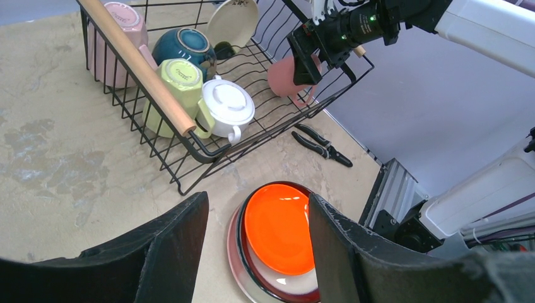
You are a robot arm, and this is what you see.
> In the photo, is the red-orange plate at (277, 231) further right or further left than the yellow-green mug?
Right.
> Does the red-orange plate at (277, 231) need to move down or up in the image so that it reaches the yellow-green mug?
Up.
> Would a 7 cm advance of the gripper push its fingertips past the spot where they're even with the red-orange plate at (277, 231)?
No.
